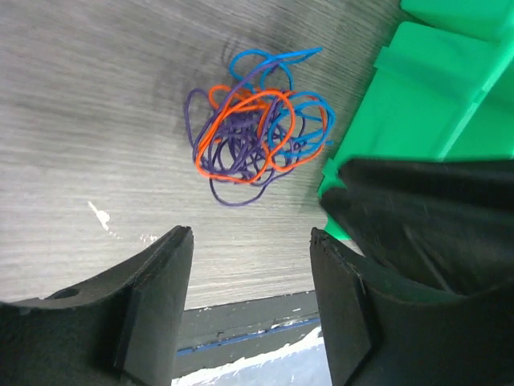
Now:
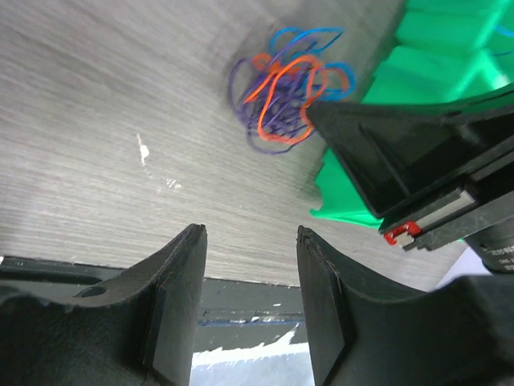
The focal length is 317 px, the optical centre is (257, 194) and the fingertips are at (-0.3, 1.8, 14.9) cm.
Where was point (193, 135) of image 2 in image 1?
[156, 186]
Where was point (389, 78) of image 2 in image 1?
[394, 71]
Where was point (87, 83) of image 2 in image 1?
[7, 169]
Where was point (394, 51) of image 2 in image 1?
[400, 30]
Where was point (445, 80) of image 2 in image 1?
[468, 76]
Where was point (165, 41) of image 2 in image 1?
[87, 99]
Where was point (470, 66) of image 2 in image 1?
[502, 53]
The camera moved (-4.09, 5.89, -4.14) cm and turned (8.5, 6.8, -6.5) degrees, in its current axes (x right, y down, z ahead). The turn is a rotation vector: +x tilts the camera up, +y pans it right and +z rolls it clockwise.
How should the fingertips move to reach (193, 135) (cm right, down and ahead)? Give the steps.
Same point in image 1: (156, 186)
Lens distortion: small
Without the rotation = (156, 186) rotated by (-8.5, -6.8, 6.5) degrees = (111, 220)
Disparity in y = 220 - 135 = 85 px
Pixels from centre = 220 - 194 = 26 px
Depth = (focal length × move down - pixels from centre × move ahead) / disparity = (317 × 5.89 - 26 × (-4.14)) / 85 = (1867.13 - (-107.64)) / 85 = 1974.77 / 85 = 23.2 cm
Right of the camera = (x - centre x) × depth / focal length = (193 - 257) × 23.2 / 317 = -4.7 cm
Down from the camera = (y - centre y) × depth / focal length = (135 - 194) × 23.2 / 317 = -4.3 cm
From the fingertips = (right, down, depth) - fingertips = (-4.7, -4.3, 23.2) - (-0.3, 1.8, 14.9) = (-4.4, -6.1, 8.3) cm
If I closed now, would that point be between the fingertips? no
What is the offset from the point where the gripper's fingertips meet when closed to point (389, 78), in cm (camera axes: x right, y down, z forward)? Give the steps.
Same point in image 1: (394, 71)
Lens distortion: small
Without the rotation = (394, 71) rotated by (-8.5, -6.8, 6.5) degrees = (356, 139)
Disparity in y = 139 - 78 = 61 px
Pixels from centre = 139 - 194 = -55 px
Depth = (focal length × move down - pixels from centre × move ahead) / disparity = (317 × 5.89 - (-55) × (-4.14)) / 61 = (1867.13 - 227.7) / 61 = 1639.43 / 61 = 26.9 cm
Right of the camera ≈ 11.4 cm
Down from the camera ≈ -10.0 cm
From the fingertips = (right, down, depth) - fingertips = (11.4, -10.0, 26.9) - (-0.3, 1.8, 14.9) = (11.7, -11.8, 12.0) cm
If I closed now, would that point be between the fingertips? no
